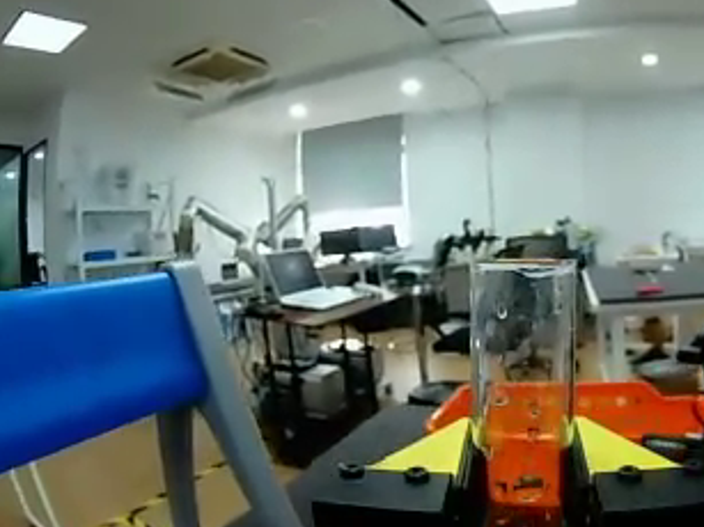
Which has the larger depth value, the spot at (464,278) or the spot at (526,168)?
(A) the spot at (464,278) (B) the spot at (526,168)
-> B
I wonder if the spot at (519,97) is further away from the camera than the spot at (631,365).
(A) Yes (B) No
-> A
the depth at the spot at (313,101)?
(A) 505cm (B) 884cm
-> A
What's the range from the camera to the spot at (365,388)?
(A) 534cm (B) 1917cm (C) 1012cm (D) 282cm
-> D
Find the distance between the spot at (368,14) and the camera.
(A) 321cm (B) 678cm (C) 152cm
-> A
